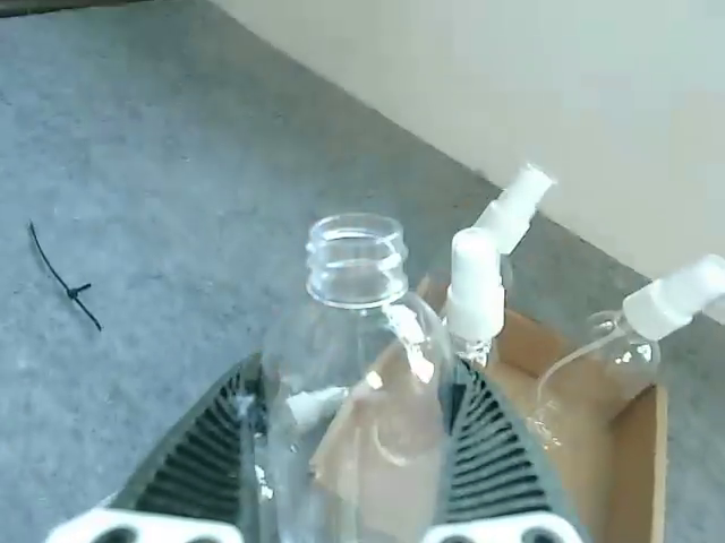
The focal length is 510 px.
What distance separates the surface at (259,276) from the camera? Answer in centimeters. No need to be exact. 35
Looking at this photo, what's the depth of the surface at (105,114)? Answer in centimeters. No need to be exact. 45
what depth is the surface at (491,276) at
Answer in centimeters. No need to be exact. 19
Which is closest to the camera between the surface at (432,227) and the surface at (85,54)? surface at (432,227)
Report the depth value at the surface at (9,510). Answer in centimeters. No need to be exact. 22
